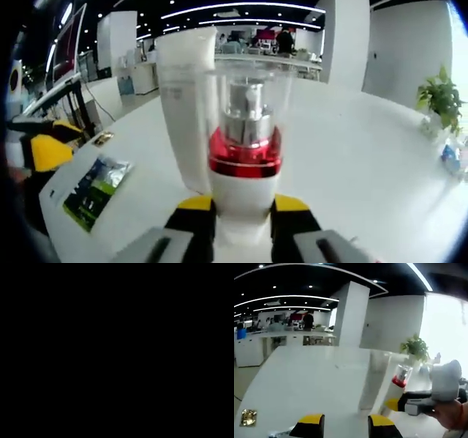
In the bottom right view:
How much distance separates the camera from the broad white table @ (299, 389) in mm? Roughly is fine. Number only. 305
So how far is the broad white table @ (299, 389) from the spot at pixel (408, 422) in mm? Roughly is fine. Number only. 396
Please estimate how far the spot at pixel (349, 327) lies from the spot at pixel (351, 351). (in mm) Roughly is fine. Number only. 1873
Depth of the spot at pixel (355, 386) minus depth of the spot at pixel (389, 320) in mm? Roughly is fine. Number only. -2340
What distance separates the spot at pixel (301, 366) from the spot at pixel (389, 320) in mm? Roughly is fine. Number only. 2815
